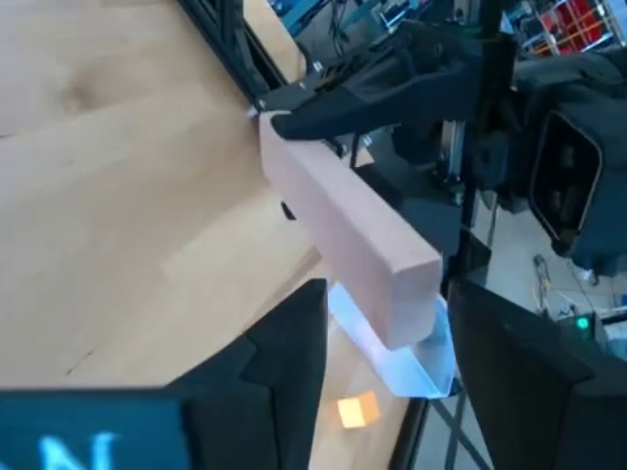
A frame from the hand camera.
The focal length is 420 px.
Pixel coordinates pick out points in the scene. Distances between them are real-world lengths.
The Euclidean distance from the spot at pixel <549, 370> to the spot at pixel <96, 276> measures 34.6 cm.
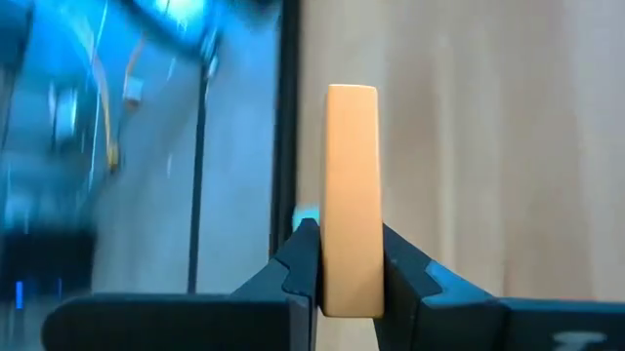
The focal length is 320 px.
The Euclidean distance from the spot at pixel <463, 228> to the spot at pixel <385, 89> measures 14.6 cm.
